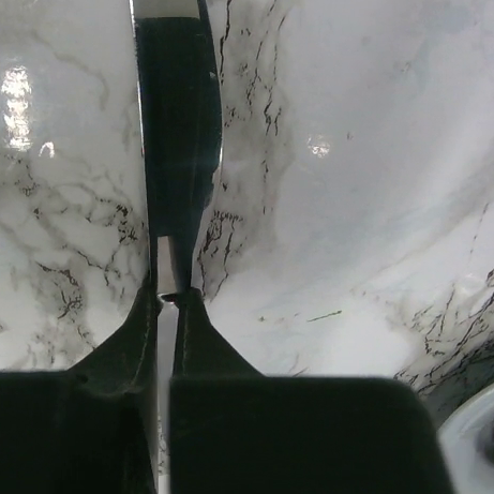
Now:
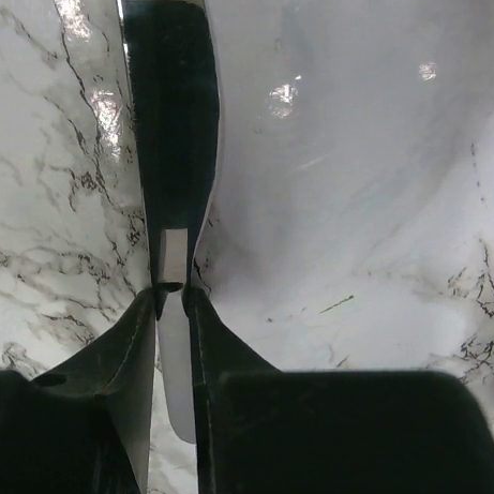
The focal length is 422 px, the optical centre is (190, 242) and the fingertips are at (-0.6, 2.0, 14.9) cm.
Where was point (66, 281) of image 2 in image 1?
[88, 230]
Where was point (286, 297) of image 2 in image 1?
[289, 299]
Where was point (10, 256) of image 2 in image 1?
[39, 185]
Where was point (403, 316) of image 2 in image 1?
[368, 339]
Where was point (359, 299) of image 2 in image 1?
[344, 315]
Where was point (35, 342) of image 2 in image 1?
[9, 293]
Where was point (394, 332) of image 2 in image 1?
[354, 352]
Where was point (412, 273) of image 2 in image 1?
[394, 301]
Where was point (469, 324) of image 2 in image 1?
[411, 356]
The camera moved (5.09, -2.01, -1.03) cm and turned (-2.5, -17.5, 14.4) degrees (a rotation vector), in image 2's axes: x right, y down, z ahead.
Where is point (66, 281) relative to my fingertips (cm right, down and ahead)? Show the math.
Match in image 1: (88, 230)
Lens distortion: small
With the camera's turn undone = (88, 230) rotated by (2.5, 17.5, -14.4) degrees = (215, 221)
Parallax in x = 215 - 66 = 149 px
Pixels from centre = 215 - 190 = 25 px
Depth = (focal length * move right - pixels from centre * move ahead) / parallax = (422 * 5.09 - 25 * (-1.03)) / 149 = (2147.98 - (-25.75)) / 149 = 2173.73 / 149 = 14.6 cm
Right of the camera = (x - centre x) * depth / focal length = (66 - 190) * 14.6 / 422 = -4.3 cm
Down from the camera = (y - centre y) * depth / focal length = (281 - 242) * 14.6 / 422 = 1.3 cm
Offset = (right, down, depth) - fingertips = (-4.3, 1.3, 14.6) - (-0.6, 2.0, 14.9) = (-3.7, -0.7, -0.3) cm
Between the fingers? maybe
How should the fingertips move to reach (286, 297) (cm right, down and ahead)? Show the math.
Match in image 1: (289, 299)
Lens distortion: small
With the camera's turn undone = (289, 299) rotated by (2.5, 17.5, -14.4) degrees = (449, 239)
Parallax in x = 449 - 286 = 163 px
Pixels from centre = 449 - 190 = 259 px
Depth = (focal length * move right - pixels from centre * move ahead) / parallax = (422 * 5.09 - 259 * (-1.03)) / 163 = (2147.98 - (-266.77)) / 163 = 2414.75 / 163 = 14.8 cm
Right of the camera = (x - centre x) * depth / focal length = (286 - 190) * 14.8 / 422 = 3.4 cm
Down from the camera = (y - centre y) * depth / focal length = (297 - 242) * 14.8 / 422 = 1.9 cm
Offset = (right, down, depth) - fingertips = (3.4, 1.9, 14.8) - (-0.6, 2.0, 14.9) = (4.0, -0.1, -0.1) cm
Between the fingers? maybe
